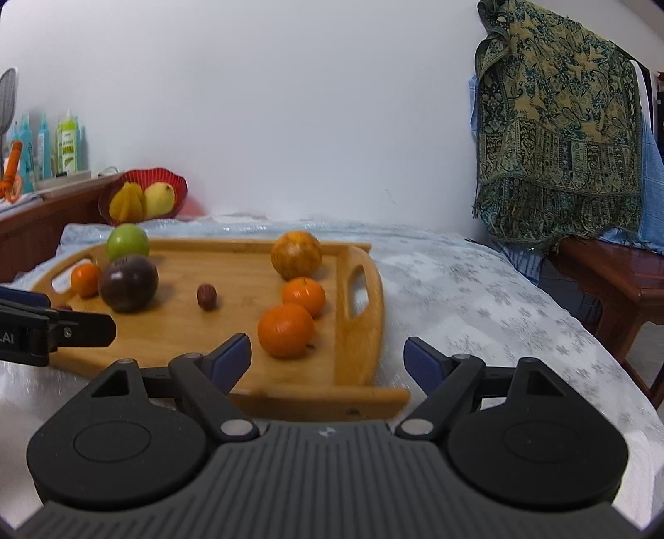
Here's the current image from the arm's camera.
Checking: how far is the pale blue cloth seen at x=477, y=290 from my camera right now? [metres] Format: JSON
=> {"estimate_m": 0.344}
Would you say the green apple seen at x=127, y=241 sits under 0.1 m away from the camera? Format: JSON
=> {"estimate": false}
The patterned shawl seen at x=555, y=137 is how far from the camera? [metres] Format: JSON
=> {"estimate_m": 0.542}
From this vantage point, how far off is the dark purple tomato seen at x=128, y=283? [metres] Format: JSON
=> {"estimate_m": 0.237}
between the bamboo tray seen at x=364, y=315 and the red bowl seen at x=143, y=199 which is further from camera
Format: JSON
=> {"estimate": "red bowl"}
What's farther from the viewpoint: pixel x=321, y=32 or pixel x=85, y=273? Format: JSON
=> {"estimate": "pixel x=321, y=32"}
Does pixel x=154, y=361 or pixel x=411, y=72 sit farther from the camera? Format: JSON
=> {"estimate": "pixel x=411, y=72"}
